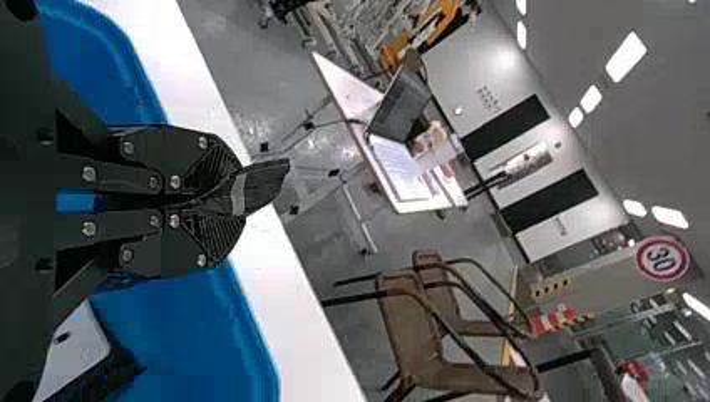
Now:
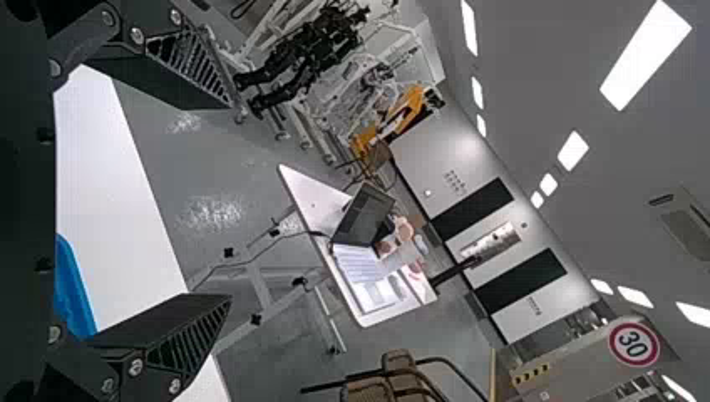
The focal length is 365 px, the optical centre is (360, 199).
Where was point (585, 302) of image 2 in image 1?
[613, 224]
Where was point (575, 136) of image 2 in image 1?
[631, 40]
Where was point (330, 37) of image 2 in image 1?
out of view
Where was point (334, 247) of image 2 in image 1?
[370, 136]
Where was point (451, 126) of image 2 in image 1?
[487, 37]
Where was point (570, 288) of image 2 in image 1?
[599, 210]
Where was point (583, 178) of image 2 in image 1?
[633, 89]
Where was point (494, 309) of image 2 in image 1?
[519, 228]
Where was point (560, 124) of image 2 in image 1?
[614, 27]
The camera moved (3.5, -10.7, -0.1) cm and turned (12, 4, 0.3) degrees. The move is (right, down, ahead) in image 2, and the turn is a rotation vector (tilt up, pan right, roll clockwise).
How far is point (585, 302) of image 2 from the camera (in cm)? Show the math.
In image 1: (613, 224)
Lens distortion: small
With the camera's turn undone = (613, 224) rotated by (-12, -4, -0.3) degrees = (585, 299)
Parallax in y = 299 - 302 = -3 px, too small to triangulate
Depth by eye ≈ 775.0 cm
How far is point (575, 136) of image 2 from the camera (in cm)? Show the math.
In image 1: (631, 40)
Lens distortion: small
With the camera's turn undone = (631, 40) rotated by (-12, -4, -0.3) degrees = (578, 128)
Parallax in y = 128 - 136 = -8 px, too small to triangulate
Depth by eye ≈ 438.2 cm
